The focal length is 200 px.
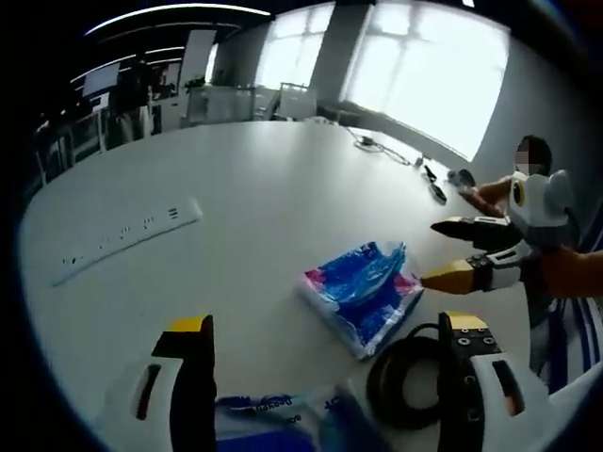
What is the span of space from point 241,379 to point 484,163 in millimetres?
2150

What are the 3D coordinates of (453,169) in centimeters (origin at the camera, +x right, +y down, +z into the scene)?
(131.2, -61.8, 157.8)

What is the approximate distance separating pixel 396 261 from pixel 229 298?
0.596 feet

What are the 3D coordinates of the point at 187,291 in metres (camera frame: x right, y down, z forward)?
(-0.133, 0.059, 0.161)

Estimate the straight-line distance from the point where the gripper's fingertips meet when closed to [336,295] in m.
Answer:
0.047

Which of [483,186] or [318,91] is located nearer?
[483,186]

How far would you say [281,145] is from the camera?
0.550 meters

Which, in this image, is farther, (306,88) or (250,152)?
(306,88)

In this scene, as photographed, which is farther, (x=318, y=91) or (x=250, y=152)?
(x=318, y=91)

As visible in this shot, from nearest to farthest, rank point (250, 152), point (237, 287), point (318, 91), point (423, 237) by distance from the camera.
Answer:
point (237, 287), point (423, 237), point (250, 152), point (318, 91)

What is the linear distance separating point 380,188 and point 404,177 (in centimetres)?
21.5

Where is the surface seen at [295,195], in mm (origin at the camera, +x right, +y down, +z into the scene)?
(-43, -63, 343)

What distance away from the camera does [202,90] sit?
1.215m

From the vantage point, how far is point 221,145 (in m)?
0.463

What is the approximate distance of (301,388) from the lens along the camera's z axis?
0.406 feet

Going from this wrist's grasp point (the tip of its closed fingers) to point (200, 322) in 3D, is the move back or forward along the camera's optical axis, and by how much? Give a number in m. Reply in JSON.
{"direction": "back", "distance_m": 0.041}

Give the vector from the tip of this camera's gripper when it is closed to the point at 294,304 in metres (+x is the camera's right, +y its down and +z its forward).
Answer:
(-0.023, 0.021, 0.063)

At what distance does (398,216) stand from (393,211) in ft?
0.054

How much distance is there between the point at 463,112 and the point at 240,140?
200.2 centimetres

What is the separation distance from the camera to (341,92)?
2057 mm

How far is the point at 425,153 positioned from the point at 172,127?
2.982 m

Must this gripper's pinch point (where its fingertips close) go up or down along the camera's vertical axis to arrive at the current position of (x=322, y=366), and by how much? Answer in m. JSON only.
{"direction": "down", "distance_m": 0.065}

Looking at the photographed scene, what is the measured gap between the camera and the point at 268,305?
17.9 centimetres

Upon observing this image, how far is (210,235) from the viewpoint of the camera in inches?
8.81

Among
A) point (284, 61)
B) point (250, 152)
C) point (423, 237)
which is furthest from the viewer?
point (284, 61)

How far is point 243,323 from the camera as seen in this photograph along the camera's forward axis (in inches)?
6.18

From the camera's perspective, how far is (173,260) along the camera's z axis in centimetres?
18.1
